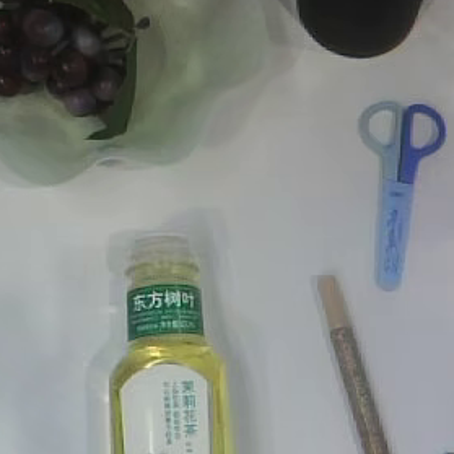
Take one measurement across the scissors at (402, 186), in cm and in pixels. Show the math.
Actual size ~ 11.1 cm
Endpoints: (402, 106), (402, 275)
Size in pixels = 275 - 106 = 169 px
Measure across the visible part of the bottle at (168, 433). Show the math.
Actual size ~ 6.0 cm
Endpoints: (112, 439), (231, 428)
Size in pixels = sqrt((231 - 112)**2 + (439 - 428)**2) = 120 px
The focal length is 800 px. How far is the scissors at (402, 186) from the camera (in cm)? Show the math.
Depth = focal length * actual size / size in pixels = 800 * 11.1 / 169 = 52.5 cm
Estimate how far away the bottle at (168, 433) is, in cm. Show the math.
Depth = focal length * actual size / size in pixels = 800 * 6.0 / 120 = 40.0 cm
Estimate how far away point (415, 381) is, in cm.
47.0
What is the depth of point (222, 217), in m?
0.48
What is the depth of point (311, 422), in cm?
46.0
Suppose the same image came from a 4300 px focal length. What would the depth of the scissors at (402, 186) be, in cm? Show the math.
Depth = focal length * actual size / size in pixels = 4300 * 11.1 / 169 = 282.4 cm
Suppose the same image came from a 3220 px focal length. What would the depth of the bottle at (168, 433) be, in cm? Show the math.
Depth = focal length * actual size / size in pixels = 3220 * 6.0 / 120 = 161.0 cm
